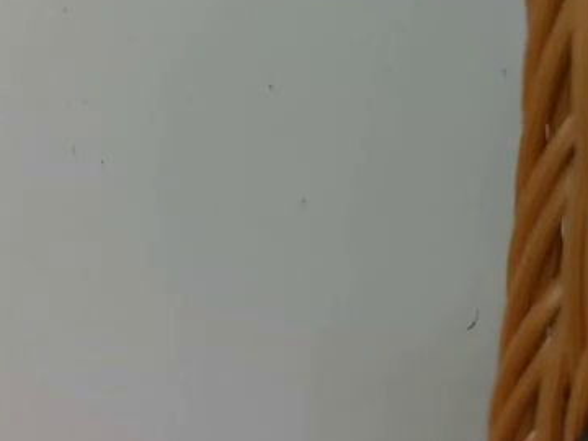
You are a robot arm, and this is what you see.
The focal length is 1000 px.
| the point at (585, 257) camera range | 5 in |
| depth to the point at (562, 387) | 5 in |
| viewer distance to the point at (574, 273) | 5 in |
